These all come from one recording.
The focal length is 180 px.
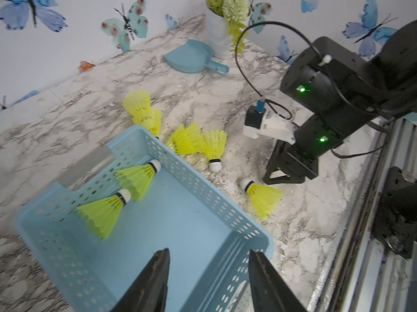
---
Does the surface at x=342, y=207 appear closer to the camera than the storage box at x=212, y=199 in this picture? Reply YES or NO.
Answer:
NO
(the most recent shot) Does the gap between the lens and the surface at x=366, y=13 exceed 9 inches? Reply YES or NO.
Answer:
YES
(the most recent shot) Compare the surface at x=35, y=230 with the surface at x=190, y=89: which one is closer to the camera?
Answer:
surface at x=35, y=230
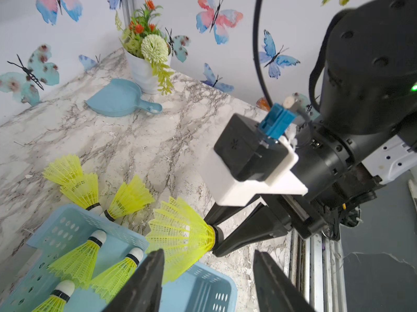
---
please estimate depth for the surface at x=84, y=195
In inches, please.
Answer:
13.2
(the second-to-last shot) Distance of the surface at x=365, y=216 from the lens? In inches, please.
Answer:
14.6
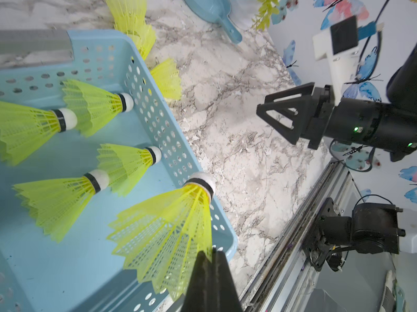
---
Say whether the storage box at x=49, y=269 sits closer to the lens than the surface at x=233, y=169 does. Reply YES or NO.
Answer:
YES
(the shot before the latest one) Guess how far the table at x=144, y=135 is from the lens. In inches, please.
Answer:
18.5
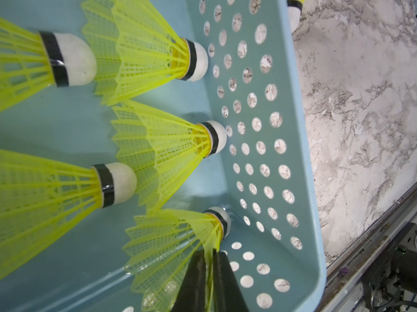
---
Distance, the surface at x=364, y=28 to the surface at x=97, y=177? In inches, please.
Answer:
16.7
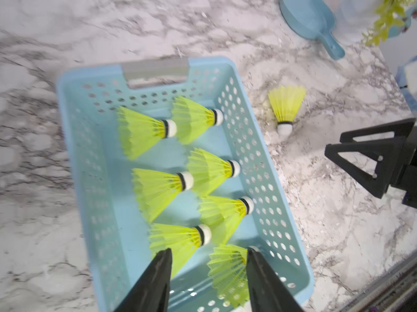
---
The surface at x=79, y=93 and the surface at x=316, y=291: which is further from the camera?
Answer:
surface at x=316, y=291
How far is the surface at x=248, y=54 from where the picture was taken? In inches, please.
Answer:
14.6
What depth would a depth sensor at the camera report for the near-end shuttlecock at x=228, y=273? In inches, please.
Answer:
9.1
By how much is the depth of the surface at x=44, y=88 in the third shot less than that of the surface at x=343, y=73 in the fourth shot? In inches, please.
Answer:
2.1
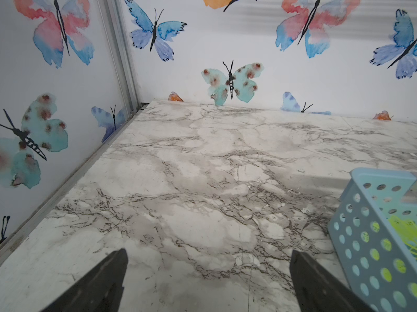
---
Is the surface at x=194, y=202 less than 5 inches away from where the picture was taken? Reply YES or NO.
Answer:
NO
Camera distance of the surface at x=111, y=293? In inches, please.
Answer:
3.2
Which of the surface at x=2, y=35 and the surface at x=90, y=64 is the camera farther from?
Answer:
surface at x=90, y=64
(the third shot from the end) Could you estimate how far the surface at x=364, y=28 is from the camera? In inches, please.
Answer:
11.4
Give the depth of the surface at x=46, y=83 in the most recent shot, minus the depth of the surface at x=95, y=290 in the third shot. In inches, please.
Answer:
3.3
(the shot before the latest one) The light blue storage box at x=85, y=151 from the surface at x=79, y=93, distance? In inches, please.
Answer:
2.6
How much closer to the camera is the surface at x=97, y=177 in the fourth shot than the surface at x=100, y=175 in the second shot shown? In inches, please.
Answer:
11.5
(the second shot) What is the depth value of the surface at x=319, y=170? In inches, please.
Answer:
5.8
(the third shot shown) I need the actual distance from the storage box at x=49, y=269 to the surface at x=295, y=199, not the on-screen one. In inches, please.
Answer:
18.4
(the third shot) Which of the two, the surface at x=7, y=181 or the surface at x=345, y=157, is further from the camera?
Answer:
surface at x=345, y=157
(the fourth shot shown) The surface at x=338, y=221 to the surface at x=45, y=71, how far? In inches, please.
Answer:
13.5
